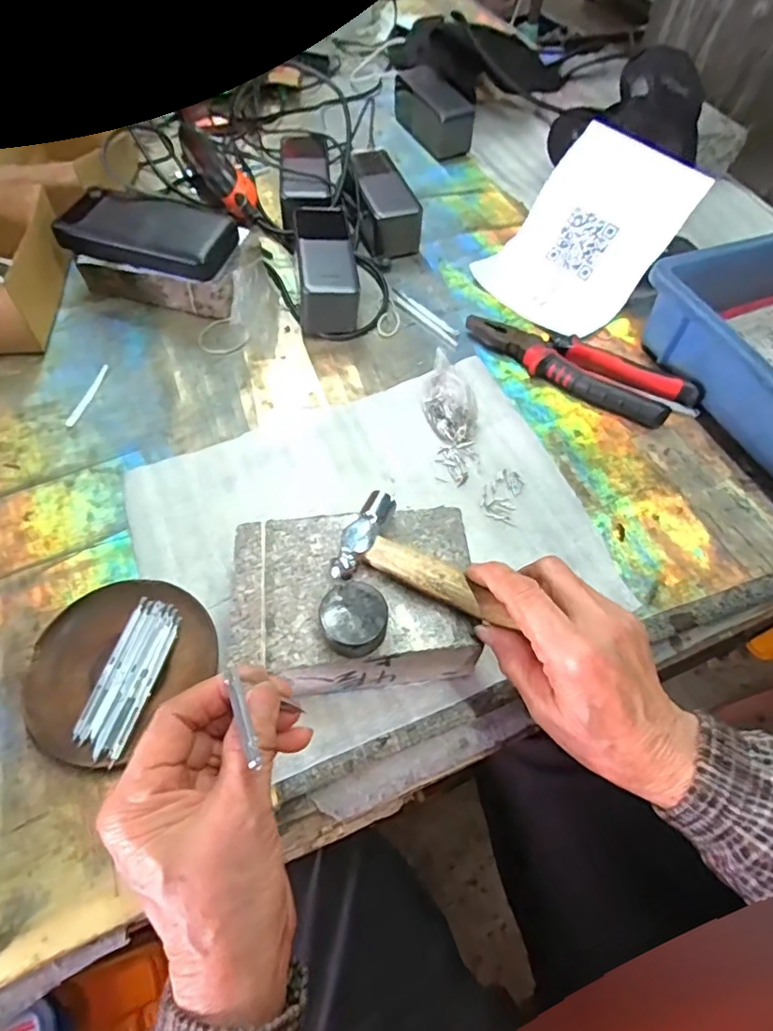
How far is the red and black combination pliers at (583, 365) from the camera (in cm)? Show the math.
Edge pixels: (465, 325), (693, 408)
Actual span parallel to the image plane ≈ 22.6 cm
Span in the image = sqrt((693 - 465)^2 + (408 - 325)^2) = 243 px
Focal length ≈ 570 px
Distance from the camera = focal length * actual span / span in the image = 570 * 22.6 / 243 = 53.0 cm
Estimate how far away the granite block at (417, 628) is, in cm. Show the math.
Edge pixels: (228, 645), (481, 645)
Actual span parallel to the image plane ≈ 16.3 cm
Span in the image = 481 - 228 = 253 px
Distance from the camera = focal length * actual span / span in the image = 570 * 16.3 / 253 = 36.7 cm
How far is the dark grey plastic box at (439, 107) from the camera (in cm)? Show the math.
Edge pixels: (395, 76), (470, 148)
Actual span parallel to the image plane ≈ 13.9 cm
Span in the image = sqrt((470 - 395)^2 + (148 - 76)^2) = 104 px
Distance from the camera = focal length * actual span / span in the image = 570 * 13.9 / 104 = 76.2 cm
